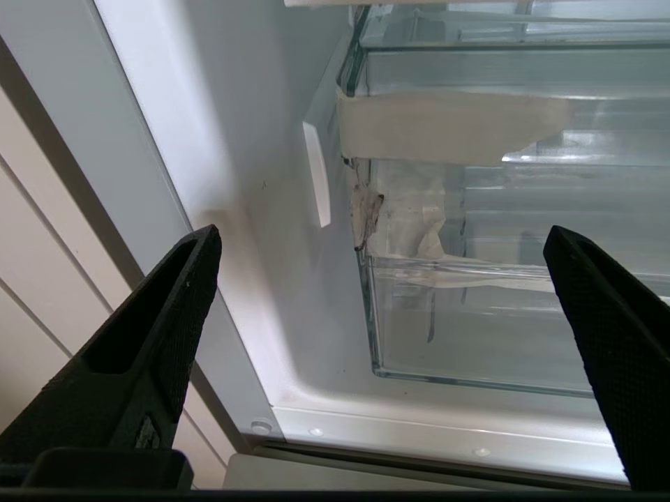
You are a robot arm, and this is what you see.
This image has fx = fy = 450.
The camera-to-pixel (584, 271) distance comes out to 4 inches.
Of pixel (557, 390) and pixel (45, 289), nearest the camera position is pixel (557, 390).
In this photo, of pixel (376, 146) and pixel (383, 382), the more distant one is pixel (383, 382).
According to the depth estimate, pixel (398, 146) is 5 inches from the camera.
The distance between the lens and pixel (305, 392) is 9 inches.
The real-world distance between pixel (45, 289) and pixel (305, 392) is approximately 6 inches.
